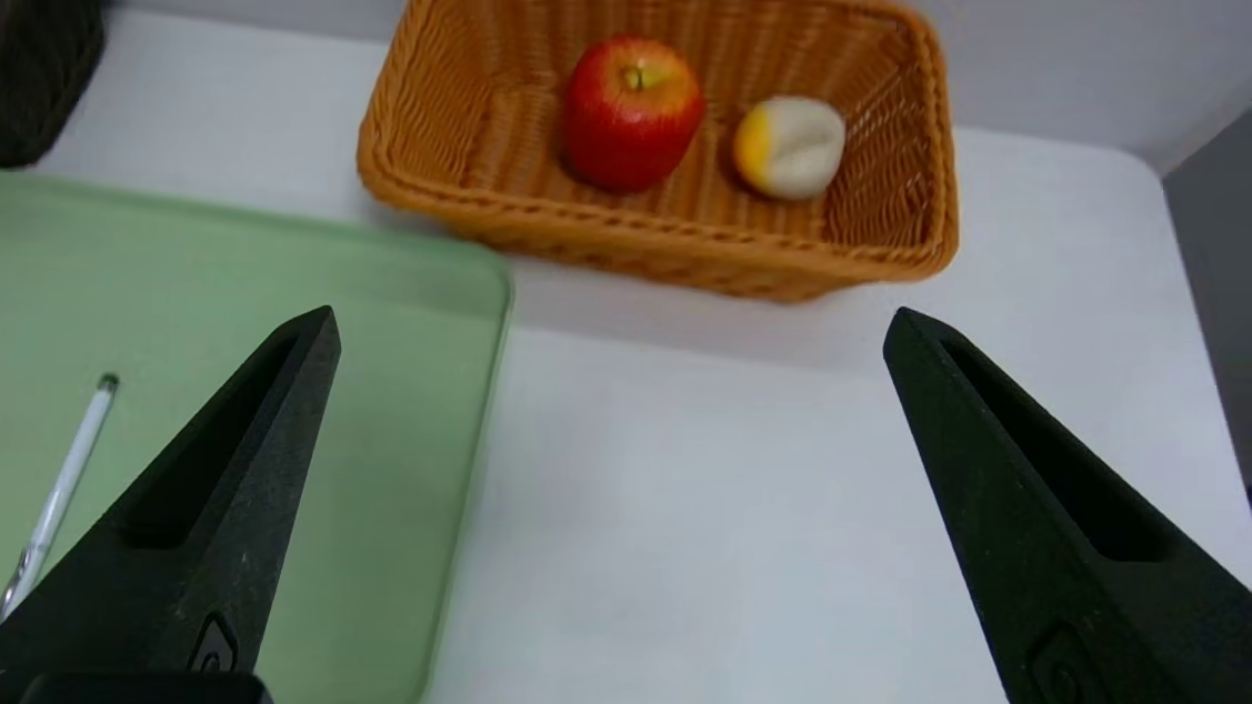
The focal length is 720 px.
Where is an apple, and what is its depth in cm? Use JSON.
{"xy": [632, 112], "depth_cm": 38.1}
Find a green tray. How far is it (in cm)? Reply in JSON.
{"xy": [24, 282], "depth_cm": 41.5}
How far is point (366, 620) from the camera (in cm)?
33.9
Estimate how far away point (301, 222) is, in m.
0.430
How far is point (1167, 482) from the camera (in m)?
0.381
